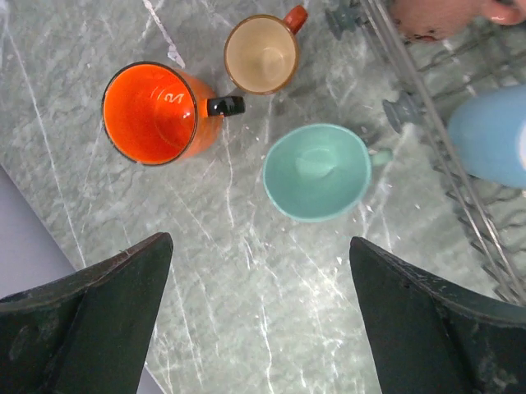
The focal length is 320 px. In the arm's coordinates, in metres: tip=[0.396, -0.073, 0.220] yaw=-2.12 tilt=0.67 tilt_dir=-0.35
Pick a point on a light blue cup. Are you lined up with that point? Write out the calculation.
Light blue cup: at (316, 168)
Spot straight below the gripper: (296, 178)
Error right in the image ≈ 0.020 m
Error up in the image ≈ 0.009 m
Image right, in the arm's axes = (cos(yaw), sin(yaw)) = (cos(-2.12), sin(-2.12)) = (-0.522, -0.853)
Image up, in the arm's axes = (-sin(yaw), cos(yaw)) = (0.853, -0.522)
Move = error right × image right + error up × image up = 0.020 × (-0.522, -0.853) + 0.009 × (0.853, -0.522) = (-0.003, -0.022) m
New position = tip + move = (0.396, -0.073) + (-0.003, -0.022) = (0.393, -0.095) m
Distance to move = √((-0.003)² + (-0.022)²) = 0.022 m
Lined up (within 0.02 m)? 0.022 ≥ 0.02, so no
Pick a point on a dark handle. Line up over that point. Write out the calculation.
Dark handle: at (227, 106)
Spot straight below the gripper: (296, 178)
Error right in the image ≈ -0.054 m
Error up in the image ≈ 0.070 m
Image right, in the arm's axes = (cos(yaw), sin(yaw)) = (cos(-2.12), sin(-2.12)) = (-0.522, -0.853)
Image up, in the arm's axes = (-sin(yaw), cos(yaw)) = (0.853, -0.522)
Move = error right × image right + error up × image up = -0.054 × (-0.522, -0.853) + 0.070 × (0.853, -0.522) = (0.088, 0.010) m
New position = tip + move = (0.396, -0.073) + (0.088, 0.010) = (0.484, -0.063) m
Distance to move = √(0.088² + 0.010²) = 0.089 m
Lined up to begin with (within 0.02 m)? 0.089 ≥ 0.02, so no
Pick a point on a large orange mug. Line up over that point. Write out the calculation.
Large orange mug: at (163, 115)
Spot straight below the gripper: (296, 178)
Error right in the image ≈ -0.147 m
Error up in the image ≈ 0.067 m
Image right, in the arm's axes = (cos(yaw), sin(yaw)) = (cos(-2.12), sin(-2.12)) = (-0.522, -0.853)
Image up, in the arm's axes = (-sin(yaw), cos(yaw)) = (0.853, -0.522)
Move = error right × image right + error up × image up = -0.147 × (-0.522, -0.853) + 0.067 × (0.853, -0.522) = (0.134, 0.090) m
New position = tip + move = (0.396, -0.073) + (0.134, 0.090) = (0.530, 0.017) m
Distance to move = √(0.134² + 0.090²) = 0.161 m
Lined up to begin with (within 0.02 m)? 0.161 ≥ 0.02, so no
